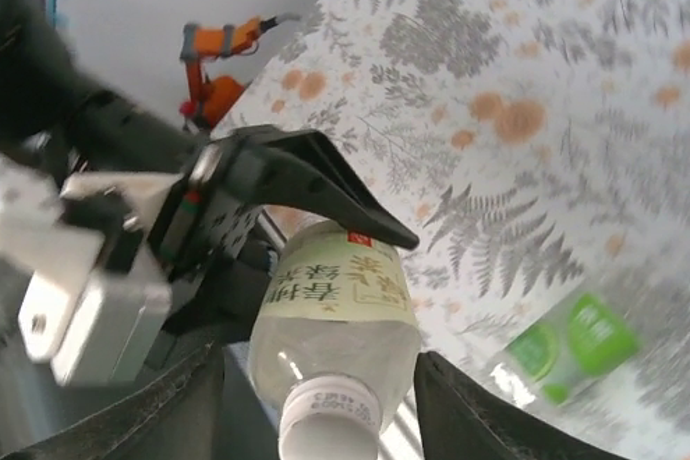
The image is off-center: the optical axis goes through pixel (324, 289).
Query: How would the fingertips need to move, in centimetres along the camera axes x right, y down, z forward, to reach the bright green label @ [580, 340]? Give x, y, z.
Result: 18.2, 1.7, 23.6
